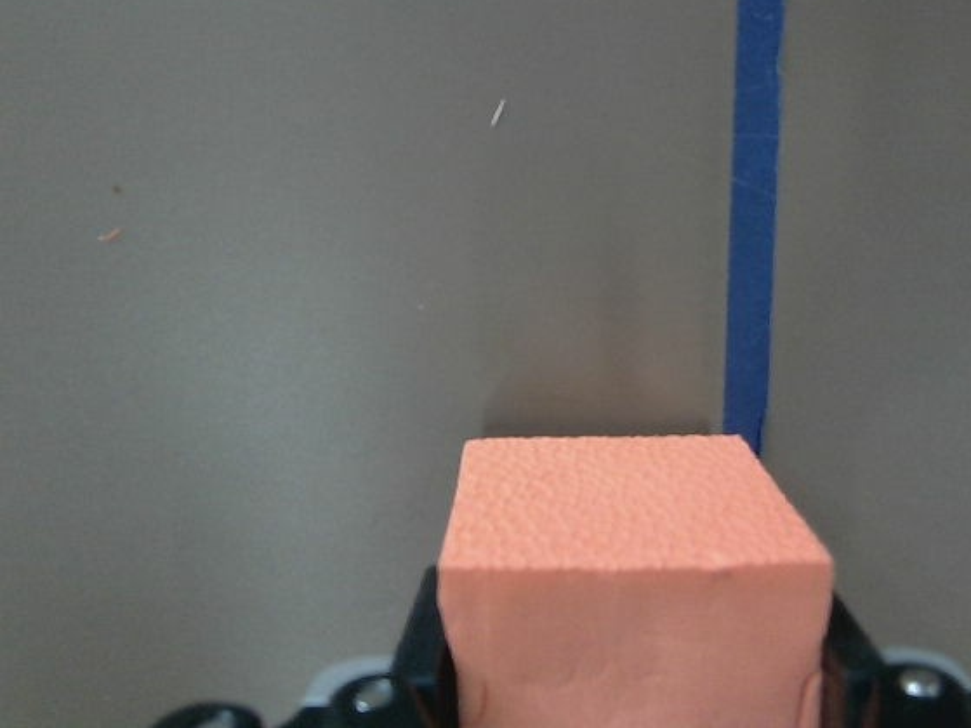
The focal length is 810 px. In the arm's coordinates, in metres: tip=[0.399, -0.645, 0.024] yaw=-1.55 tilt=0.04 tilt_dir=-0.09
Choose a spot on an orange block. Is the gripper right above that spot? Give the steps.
Orange block: pixel (634, 581)
Spot straight below the gripper: (619, 604)
Gap right in the picture ~ -0.001 m
Gap up in the picture ~ 0.022 m
Picture right, in the arm's axes = (cos(yaw), sin(yaw)) = (cos(-1.55), sin(-1.55)) = (0.021, -1.000)
Picture up, in the arm's axes = (-sin(yaw), cos(yaw)) = (1.000, 0.021)
Move = gap right * picture right + gap up * picture up = -0.001 * (0.021, -1.000) + 0.022 * (1.000, 0.021) = (0.022, 0.001) m
New position = tip + move = (0.399, -0.645) + (0.022, 0.001) = (0.421, -0.644) m
Distance to move = sqrt(0.022**2 + 0.001**2) = 0.022 m
Lined up (within 0.02 m)? 0.022 >= 0.02, so no
